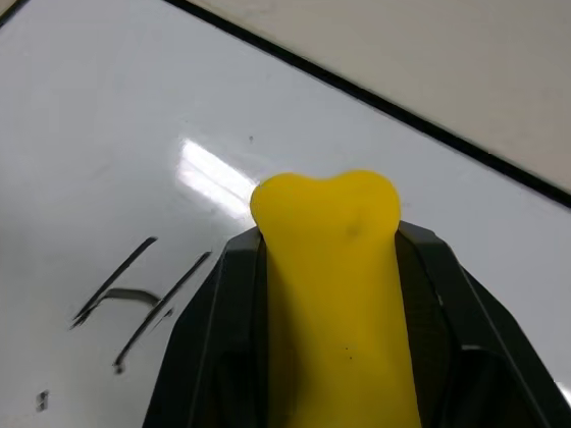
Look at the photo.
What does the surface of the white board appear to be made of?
It appears to be made of a smooth, glossy coated material.
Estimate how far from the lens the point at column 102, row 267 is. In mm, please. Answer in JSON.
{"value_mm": 127}
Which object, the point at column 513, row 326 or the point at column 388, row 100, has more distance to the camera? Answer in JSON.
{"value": "point at column 388, row 100"}
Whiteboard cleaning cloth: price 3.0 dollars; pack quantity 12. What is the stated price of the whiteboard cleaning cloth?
The stated price is 3.0 dollars.
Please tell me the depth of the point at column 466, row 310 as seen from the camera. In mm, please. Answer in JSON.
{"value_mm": 66}
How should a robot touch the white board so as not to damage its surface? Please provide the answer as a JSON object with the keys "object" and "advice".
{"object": "white board", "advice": "Apply light, even pressure and avoid dragging hard or sharp edges across the surface."}
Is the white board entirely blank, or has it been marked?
The white board has been marked with a few dark strokes.
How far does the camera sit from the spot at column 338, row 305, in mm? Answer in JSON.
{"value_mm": 87}
